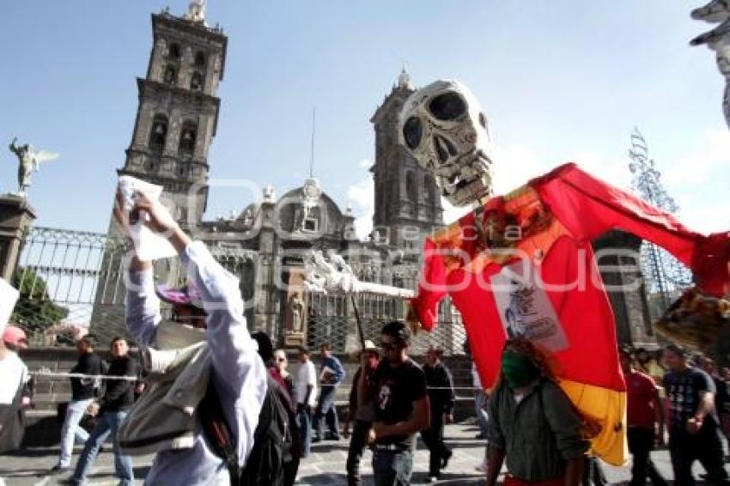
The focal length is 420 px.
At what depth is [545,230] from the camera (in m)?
3.45

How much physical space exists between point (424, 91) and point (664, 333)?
2.82m

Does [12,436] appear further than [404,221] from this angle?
No

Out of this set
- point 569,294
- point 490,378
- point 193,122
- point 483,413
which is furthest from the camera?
point 193,122

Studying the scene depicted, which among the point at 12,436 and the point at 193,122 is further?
the point at 193,122

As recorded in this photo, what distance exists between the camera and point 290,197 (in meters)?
34.2

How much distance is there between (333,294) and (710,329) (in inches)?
363

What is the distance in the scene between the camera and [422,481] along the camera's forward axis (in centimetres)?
557

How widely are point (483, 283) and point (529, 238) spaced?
648 millimetres

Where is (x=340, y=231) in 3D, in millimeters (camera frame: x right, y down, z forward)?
(-1981, -938, 34312)

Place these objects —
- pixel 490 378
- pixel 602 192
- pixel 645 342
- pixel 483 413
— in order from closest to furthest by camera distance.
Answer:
pixel 602 192, pixel 490 378, pixel 483 413, pixel 645 342

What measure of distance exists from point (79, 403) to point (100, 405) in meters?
0.85

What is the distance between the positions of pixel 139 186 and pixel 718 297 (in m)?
2.62

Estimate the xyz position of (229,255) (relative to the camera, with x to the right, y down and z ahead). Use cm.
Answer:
(-389, 36, 1219)

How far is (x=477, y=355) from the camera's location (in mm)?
4008

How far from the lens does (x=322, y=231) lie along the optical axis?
33.7 meters

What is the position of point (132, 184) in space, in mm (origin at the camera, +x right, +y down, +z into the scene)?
(-828, -210, 1512)

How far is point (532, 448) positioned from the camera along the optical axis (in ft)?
8.12

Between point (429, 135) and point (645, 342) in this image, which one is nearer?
point (429, 135)

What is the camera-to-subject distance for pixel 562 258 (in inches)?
132

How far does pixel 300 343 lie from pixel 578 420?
7465mm

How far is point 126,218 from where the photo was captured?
1.50 meters

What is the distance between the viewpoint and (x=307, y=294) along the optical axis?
9.64 meters
